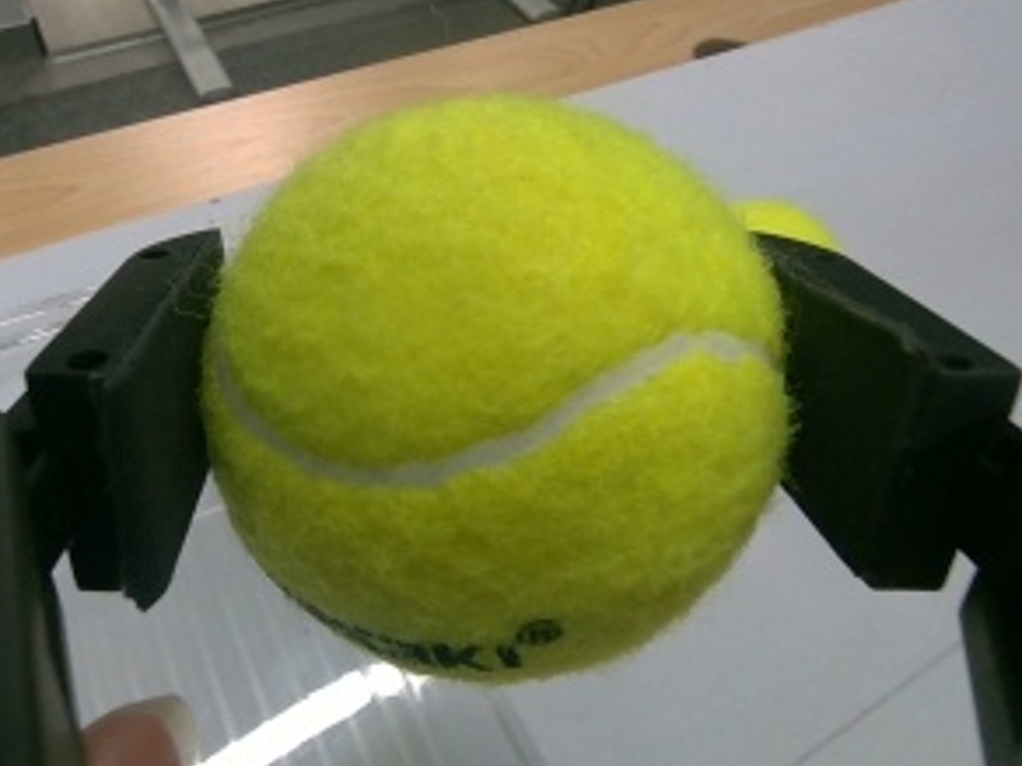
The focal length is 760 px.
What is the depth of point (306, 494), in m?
0.062
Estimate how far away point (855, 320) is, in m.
0.083
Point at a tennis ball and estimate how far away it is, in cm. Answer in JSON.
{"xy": [495, 393], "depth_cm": 5.6}
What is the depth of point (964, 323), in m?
0.328
